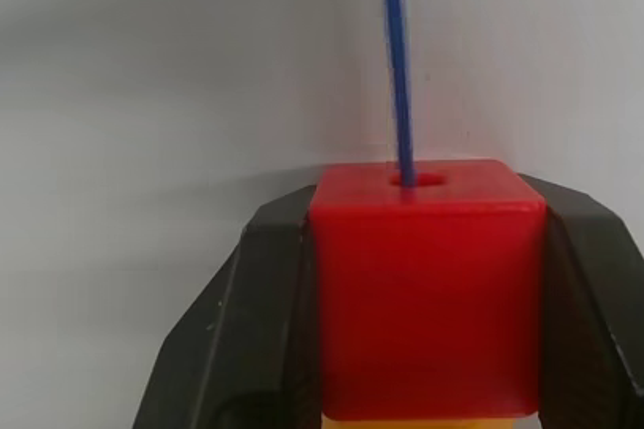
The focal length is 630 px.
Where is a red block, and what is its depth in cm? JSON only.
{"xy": [429, 269], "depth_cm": 7.5}
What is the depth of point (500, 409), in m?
0.08
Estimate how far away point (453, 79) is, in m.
0.10
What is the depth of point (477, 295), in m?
0.08
